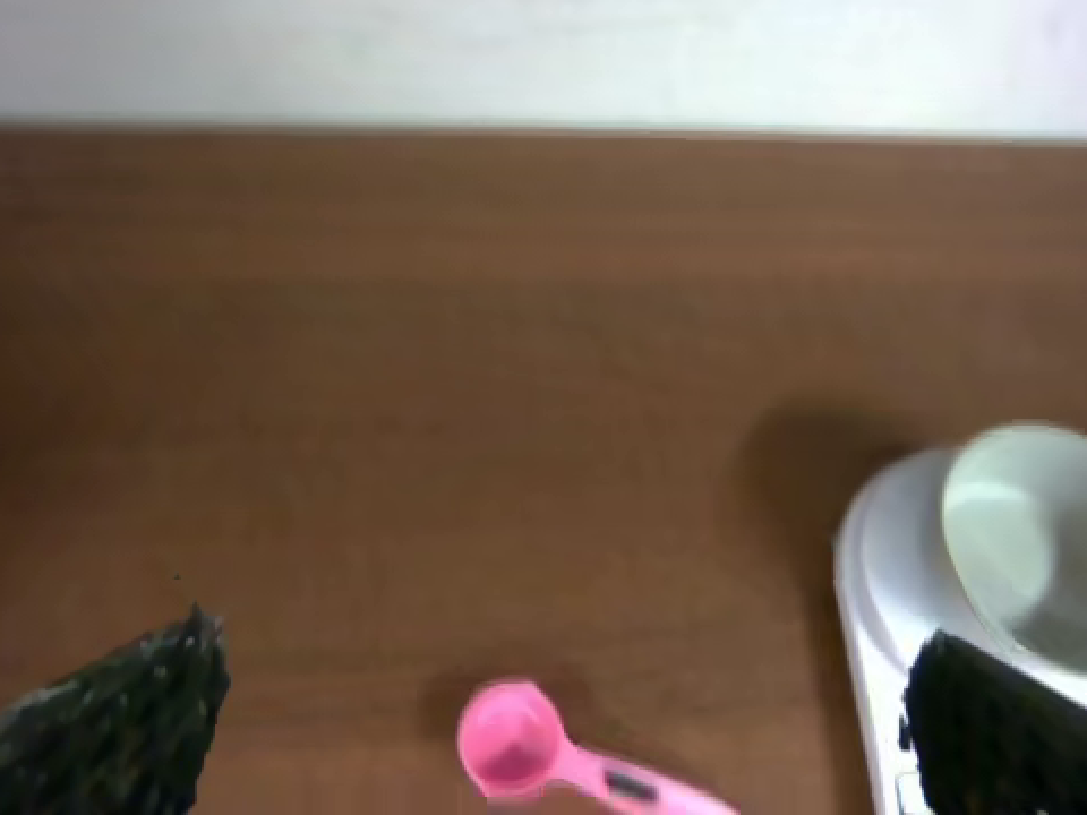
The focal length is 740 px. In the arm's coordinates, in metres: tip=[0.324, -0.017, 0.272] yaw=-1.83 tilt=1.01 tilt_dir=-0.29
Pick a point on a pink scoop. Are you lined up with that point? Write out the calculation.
Pink scoop: pixel (519, 750)
Spot straight below the gripper: (538, 805)
Error right in the image ≈ -0.009 m
Error up in the image ≈ 0.022 m
Image right, in the arm's axes = (cos(yaw), sin(yaw)) = (cos(-1.83), sin(-1.83)) = (-0.256, -0.967)
Image up, in the arm's axes = (-sin(yaw), cos(yaw)) = (0.967, -0.256)
Move = error right · image right + error up · image up = -0.009 · (-0.256, -0.967) + 0.022 · (0.967, -0.256) = (0.024, 0.003) m
New position = tip + move = (0.324, -0.017) + (0.024, 0.003) = (0.348, -0.014) m
Length of the move = √(0.024² + 0.003²) = 0.024 m
Lined up (within 0.02 m)? 0.024 ≥ 0.02, so no
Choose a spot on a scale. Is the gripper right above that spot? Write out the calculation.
Scale: pixel (897, 585)
Spot straight below the gripper: (538, 805)
Error right in the image ≈ 0.172 m
Error up in the image ≈ 0.095 m
Image right, in the arm's axes = (cos(yaw), sin(yaw)) = (cos(-1.83), sin(-1.83)) = (-0.256, -0.967)
Image up, in the arm's axes = (-sin(yaw), cos(yaw)) = (0.967, -0.256)
Move = error right · image right + error up · image up = 0.172 · (-0.256, -0.967) + 0.095 · (0.967, -0.256) = (0.048, -0.191) m
New position = tip + move = (0.324, -0.017) + (0.048, -0.191) = (0.372, -0.208) m
Length of the move = √(0.048² + (-0.191)²) = 0.197 m
Lined up (within 0.02 m)? 0.197 ≥ 0.02, so no
